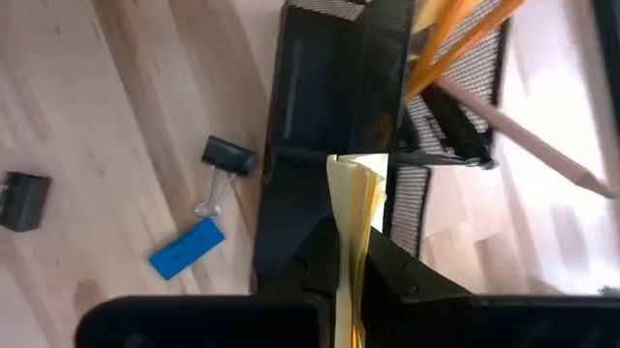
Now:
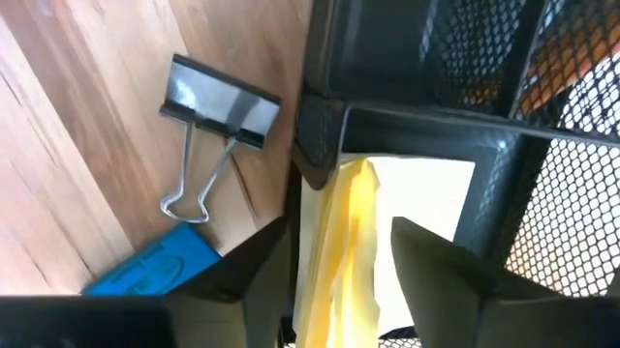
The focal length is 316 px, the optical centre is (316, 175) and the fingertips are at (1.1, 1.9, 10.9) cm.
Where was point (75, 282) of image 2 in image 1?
[145, 254]
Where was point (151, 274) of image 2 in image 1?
[187, 246]
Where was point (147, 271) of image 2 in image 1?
[186, 244]
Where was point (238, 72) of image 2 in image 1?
[237, 143]
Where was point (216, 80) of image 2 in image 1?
[226, 146]
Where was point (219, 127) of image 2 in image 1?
[227, 167]
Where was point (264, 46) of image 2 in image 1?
[249, 132]
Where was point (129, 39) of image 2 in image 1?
[187, 129]
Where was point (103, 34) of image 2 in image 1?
[176, 128]
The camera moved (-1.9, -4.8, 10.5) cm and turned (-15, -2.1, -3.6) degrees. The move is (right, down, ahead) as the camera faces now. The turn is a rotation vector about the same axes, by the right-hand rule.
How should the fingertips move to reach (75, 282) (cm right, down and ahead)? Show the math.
Match in image 1: (145, 254)
Lens distortion: small
Without the rotation = (145, 254) rotated by (15, 2.1, 3.6) degrees = (162, 159)
Shift in y = 159 - 282 = -123 px
Pixels from centre = 159 - 175 = -16 px
Depth = (focal length * move down - pixels from centre * move ahead) / shift = (316 * (-4.8) - (-16) * 10.5) / (-123) = (-1516.8 - (-168)) / (-123) = -1348.8 / (-123) = 11.0 cm
Right of the camera = (x - centre x) * depth / focal length = (75 - 316) * 11.0 / 316 = -8.4 cm
Down from the camera = (y - centre y) * depth / focal length = (282 - 175) * 11.0 / 316 = 3.7 cm
From the fingertips = (right, down, depth) - fingertips = (-8.4, 3.7, 11.0) - (1.1, 1.9, 10.9) = (-9.5, 1.8, 0.1) cm
Is that point where the fingertips would close? no
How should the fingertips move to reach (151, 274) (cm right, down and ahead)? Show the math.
Match in image 1: (187, 246)
Lens distortion: small
Without the rotation = (187, 246) rotated by (15, 2.1, 3.6) degrees = (201, 154)
Shift in y = 154 - 274 = -120 px
Pixels from centre = 154 - 175 = -21 px
Depth = (focal length * move down - pixels from centre * move ahead) / shift = (316 * (-4.8) - (-21) * 10.5) / (-120) = (-1516.8 - (-220.5)) / (-120) = -1296.3 / (-120) = 10.8 cm
Right of the camera = (x - centre x) * depth / focal length = (151 - 316) * 10.8 / 316 = -5.6 cm
Down from the camera = (y - centre y) * depth / focal length = (274 - 175) * 10.8 / 316 = 3.4 cm
From the fingertips = (right, down, depth) - fingertips = (-5.6, 3.4, 10.8) - (1.1, 1.9, 10.9) = (-6.7, 1.5, -0.1) cm
Is that point where the fingertips would close? no
